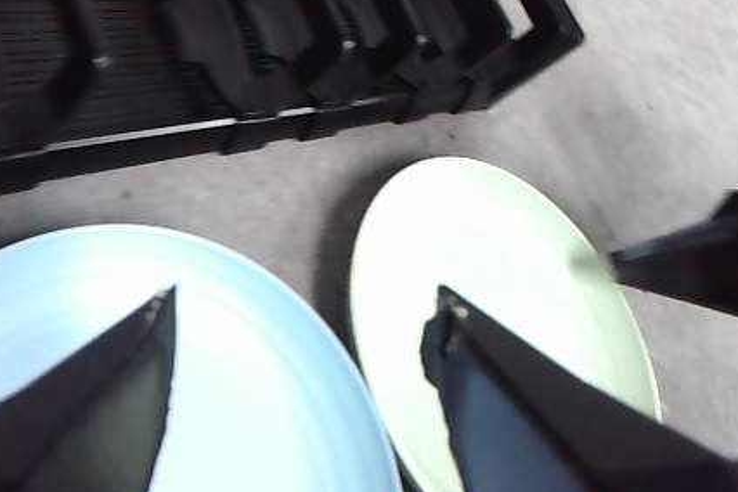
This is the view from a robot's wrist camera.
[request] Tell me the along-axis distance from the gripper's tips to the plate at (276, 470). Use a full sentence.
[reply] Depth-wise, along the approach, the plate at (276, 470) lies in front of the fingers by 13.8 cm.
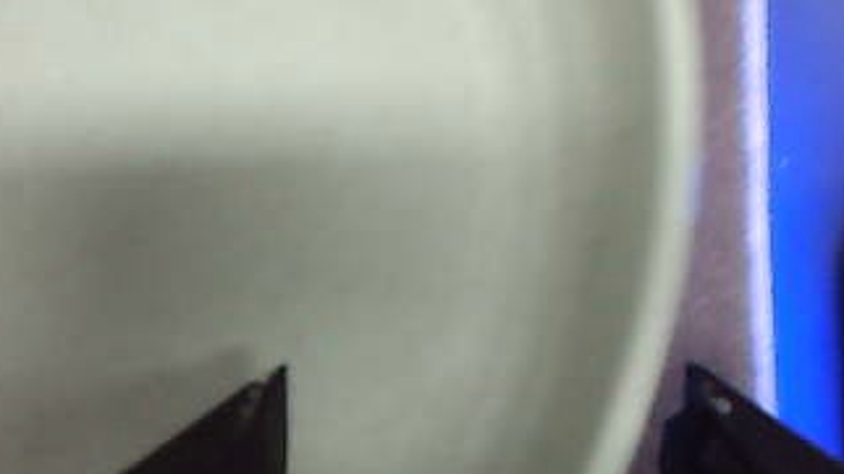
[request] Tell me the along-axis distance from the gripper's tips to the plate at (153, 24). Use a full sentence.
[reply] Depth-wise, along the approach, the plate at (153, 24) lies in front of the fingers by 9.7 cm.
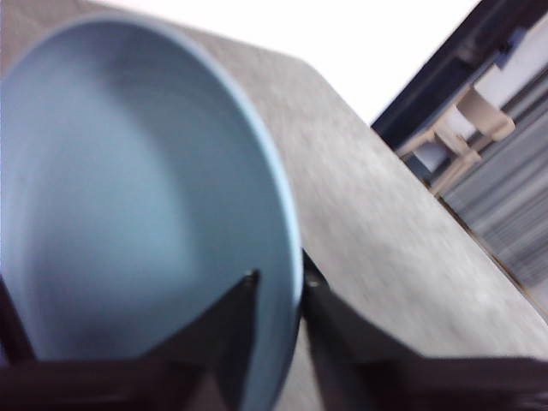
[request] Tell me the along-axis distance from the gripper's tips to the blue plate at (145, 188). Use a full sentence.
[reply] Depth-wise, along the approach, the blue plate at (145, 188) lies in front of the fingers by 6.5 cm.
